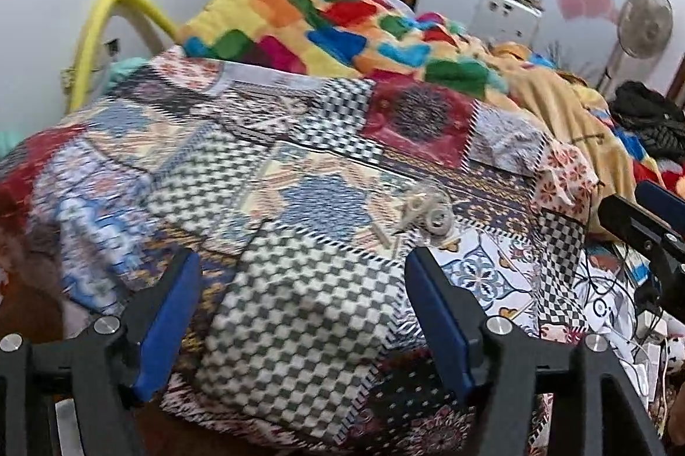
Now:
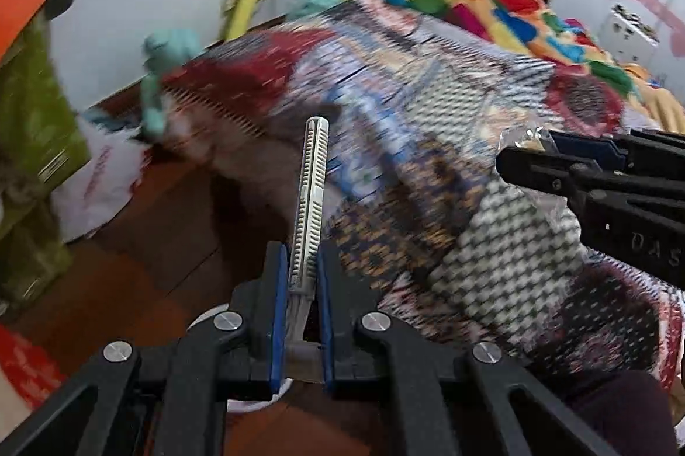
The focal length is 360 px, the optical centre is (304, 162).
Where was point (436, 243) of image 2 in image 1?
[189, 347]
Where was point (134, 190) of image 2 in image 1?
[3, 290]
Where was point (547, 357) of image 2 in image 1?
[370, 447]
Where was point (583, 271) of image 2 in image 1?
[387, 357]
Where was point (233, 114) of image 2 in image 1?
[11, 232]
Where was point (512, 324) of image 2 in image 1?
[307, 420]
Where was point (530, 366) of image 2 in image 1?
out of view
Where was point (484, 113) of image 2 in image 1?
[258, 176]
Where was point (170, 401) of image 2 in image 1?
on the gripper
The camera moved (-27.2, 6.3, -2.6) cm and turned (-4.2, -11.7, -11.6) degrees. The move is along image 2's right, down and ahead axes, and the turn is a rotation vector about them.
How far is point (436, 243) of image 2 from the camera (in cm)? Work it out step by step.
Match in image 1: (189, 347)
Lens distortion: too large to triangulate
Estimated depth ≈ 44.5 cm
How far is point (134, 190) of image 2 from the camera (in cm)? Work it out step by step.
Match in image 1: (3, 290)
Lens distortion: too large to triangulate
Estimated depth ≈ 91.7 cm
